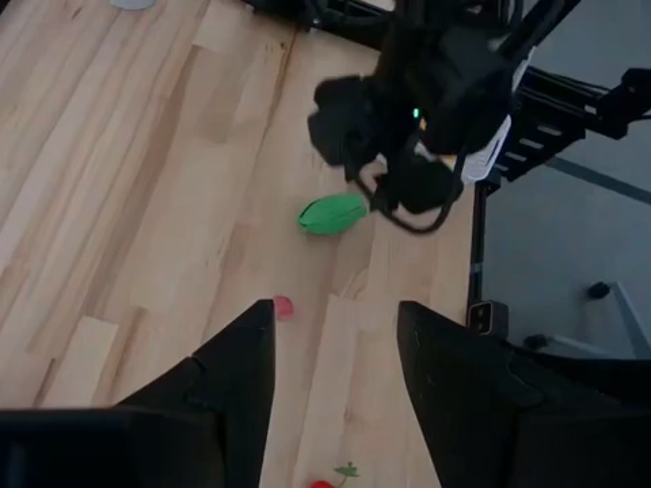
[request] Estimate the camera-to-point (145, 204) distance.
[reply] 0.536 metres
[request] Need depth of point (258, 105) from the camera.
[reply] 0.638 metres
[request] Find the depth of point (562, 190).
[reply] 1.879 metres
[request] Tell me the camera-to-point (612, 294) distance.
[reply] 1.758 metres
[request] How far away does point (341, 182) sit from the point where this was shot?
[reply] 0.629 metres
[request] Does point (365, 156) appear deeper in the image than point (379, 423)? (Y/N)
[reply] N
